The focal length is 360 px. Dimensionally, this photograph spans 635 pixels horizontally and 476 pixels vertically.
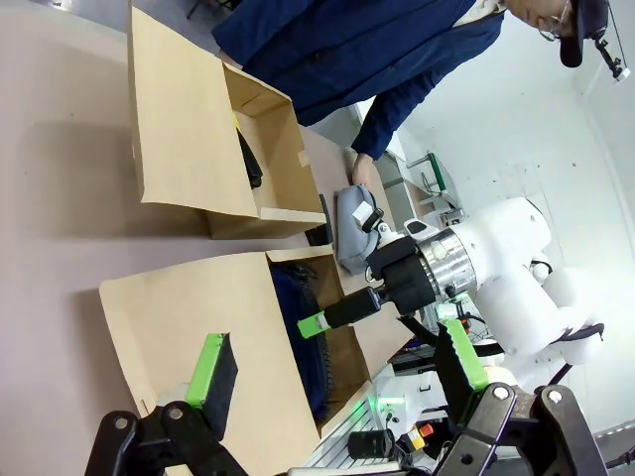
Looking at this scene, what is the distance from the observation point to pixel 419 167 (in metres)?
2.620

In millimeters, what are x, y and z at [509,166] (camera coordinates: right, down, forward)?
(1754, -704, 2915)

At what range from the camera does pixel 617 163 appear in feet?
7.777

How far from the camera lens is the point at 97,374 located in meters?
0.281

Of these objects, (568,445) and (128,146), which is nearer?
(568,445)

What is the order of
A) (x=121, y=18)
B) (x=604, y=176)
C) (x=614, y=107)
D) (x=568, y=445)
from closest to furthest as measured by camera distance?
(x=568, y=445) → (x=121, y=18) → (x=614, y=107) → (x=604, y=176)

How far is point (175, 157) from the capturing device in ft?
1.013

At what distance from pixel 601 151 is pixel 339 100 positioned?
3.103 meters

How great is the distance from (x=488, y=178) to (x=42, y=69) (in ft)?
10.935

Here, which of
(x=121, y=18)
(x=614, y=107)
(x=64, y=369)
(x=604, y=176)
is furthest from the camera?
(x=604, y=176)

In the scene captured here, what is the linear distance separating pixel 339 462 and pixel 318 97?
0.894m

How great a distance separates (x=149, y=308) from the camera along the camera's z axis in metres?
0.292

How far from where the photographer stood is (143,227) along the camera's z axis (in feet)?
1.244

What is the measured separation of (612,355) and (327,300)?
3.287 m

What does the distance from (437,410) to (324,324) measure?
0.819 metres

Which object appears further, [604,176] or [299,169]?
[604,176]

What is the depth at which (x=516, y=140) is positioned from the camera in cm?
289.0

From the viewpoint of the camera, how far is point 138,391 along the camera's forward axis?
10.06 inches

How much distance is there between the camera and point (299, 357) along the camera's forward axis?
1.491 feet

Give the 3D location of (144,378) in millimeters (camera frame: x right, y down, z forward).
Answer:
(-145, 113, 264)

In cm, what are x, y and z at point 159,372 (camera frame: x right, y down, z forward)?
(-13.6, 11.1, 27.6)

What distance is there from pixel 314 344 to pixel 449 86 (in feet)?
9.399
